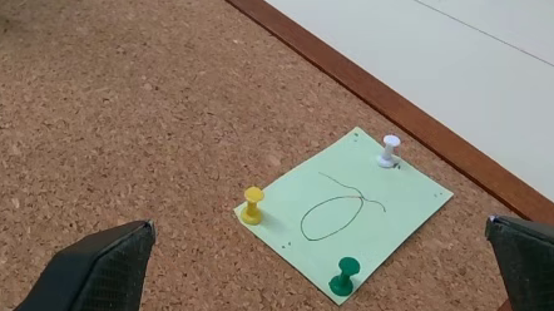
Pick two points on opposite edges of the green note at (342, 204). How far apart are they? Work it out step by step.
Physical size ~ 4.9 cm
Edge pixels: (302, 163), (390, 253)
Apparent size = sqrt((390 - 302)**2 + (253 - 163)**2) = 126 px
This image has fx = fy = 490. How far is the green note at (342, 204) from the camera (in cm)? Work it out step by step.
Distance = focal length * physical size / apparent size = 490 * 4.9 / 126 = 19.1 cm
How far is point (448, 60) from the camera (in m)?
0.275
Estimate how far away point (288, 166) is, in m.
0.194
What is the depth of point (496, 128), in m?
0.240
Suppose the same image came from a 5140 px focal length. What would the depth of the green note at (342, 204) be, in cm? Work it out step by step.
Distance = focal length * physical size / apparent size = 5140 * 4.9 / 126 = 199.9 cm
